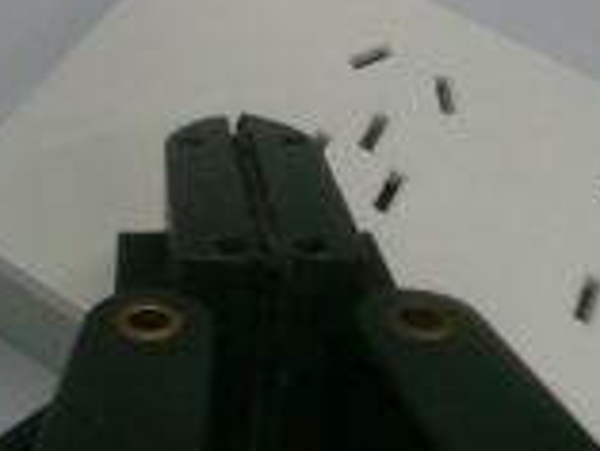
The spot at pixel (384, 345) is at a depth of 0.07 m.
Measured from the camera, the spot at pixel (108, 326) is 0.07 m away.
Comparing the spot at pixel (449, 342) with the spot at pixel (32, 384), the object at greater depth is the spot at pixel (32, 384).
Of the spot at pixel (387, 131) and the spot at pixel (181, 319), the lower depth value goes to the spot at pixel (181, 319).
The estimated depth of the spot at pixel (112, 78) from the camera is 0.13 m.
